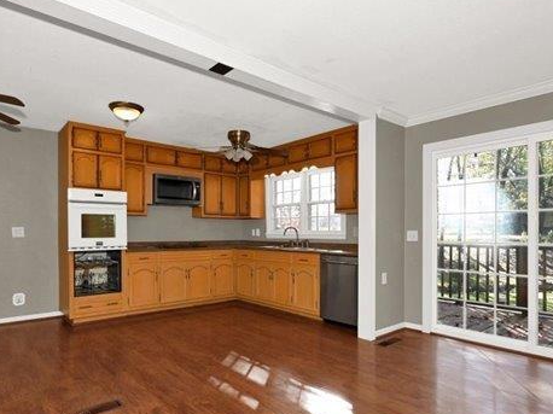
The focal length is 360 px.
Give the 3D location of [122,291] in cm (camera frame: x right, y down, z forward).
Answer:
(-208, 114, 466)

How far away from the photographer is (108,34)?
232cm

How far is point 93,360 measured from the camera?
3.13 metres

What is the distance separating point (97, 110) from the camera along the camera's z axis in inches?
161

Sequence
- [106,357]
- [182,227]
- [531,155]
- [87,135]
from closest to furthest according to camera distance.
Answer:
1. [106,357]
2. [531,155]
3. [87,135]
4. [182,227]

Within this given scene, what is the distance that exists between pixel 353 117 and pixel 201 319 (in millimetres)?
3165

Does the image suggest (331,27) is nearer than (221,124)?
Yes

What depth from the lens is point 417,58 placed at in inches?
123

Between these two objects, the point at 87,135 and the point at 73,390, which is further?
the point at 87,135

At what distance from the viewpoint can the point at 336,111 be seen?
3926mm

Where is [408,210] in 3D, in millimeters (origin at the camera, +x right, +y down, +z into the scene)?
(1597, 61, 4641)

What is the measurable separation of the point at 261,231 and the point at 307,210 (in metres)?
1.13

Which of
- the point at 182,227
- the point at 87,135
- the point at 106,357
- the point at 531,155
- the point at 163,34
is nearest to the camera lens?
the point at 163,34

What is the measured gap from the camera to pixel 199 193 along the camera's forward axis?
5.98 meters

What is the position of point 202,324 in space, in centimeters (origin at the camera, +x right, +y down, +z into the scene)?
(-97, 151, 452)

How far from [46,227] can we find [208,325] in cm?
258

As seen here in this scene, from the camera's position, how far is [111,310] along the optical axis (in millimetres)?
4536

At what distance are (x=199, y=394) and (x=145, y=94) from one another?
2.87 meters

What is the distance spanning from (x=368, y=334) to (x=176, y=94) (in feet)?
10.8

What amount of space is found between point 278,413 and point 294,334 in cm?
186

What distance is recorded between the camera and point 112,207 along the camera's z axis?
4611mm

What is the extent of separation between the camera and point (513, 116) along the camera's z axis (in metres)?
3.94
